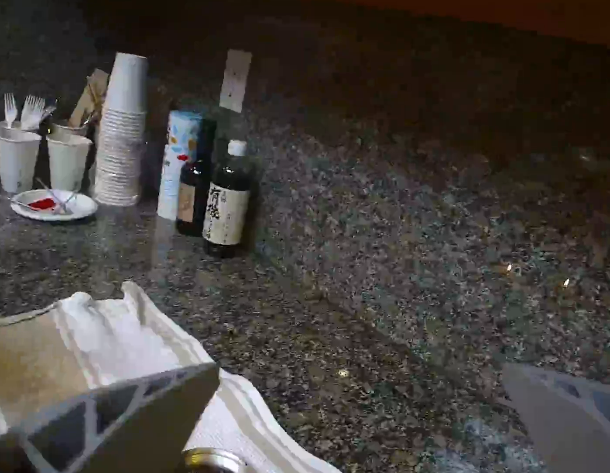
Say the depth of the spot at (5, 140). 79.1 cm
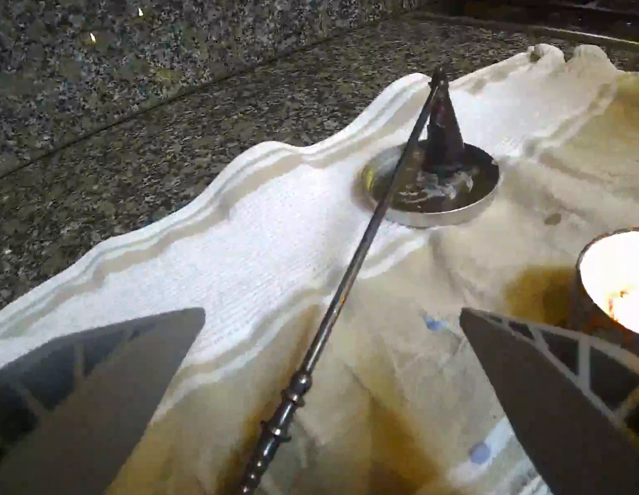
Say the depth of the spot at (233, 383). 16.6 cm
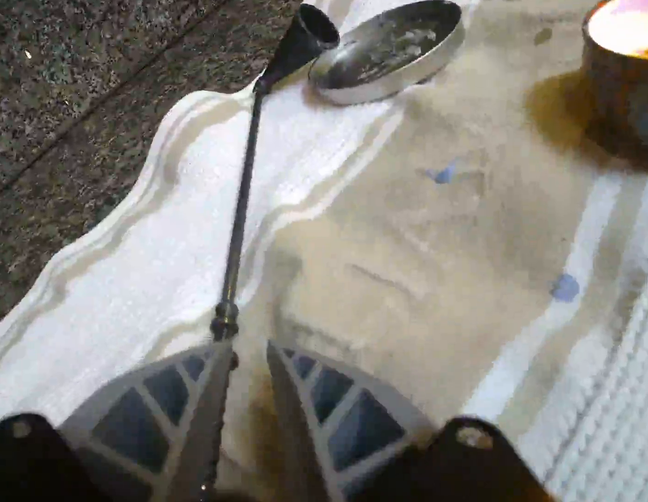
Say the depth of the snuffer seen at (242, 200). 19.4 cm
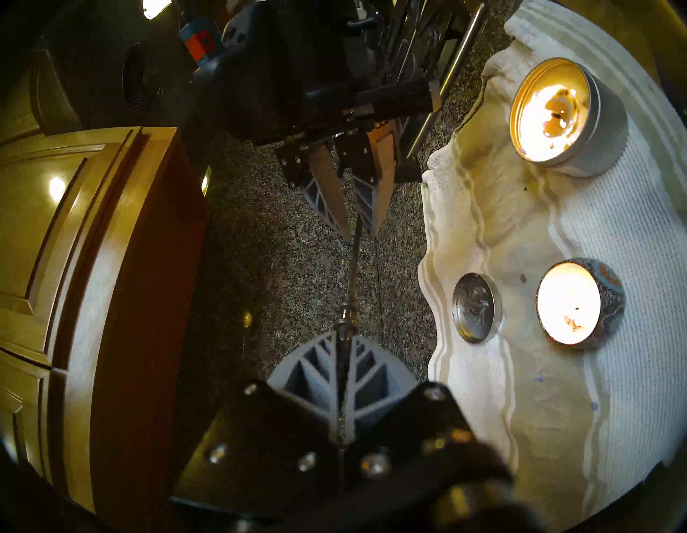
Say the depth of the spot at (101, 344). 27.5 cm
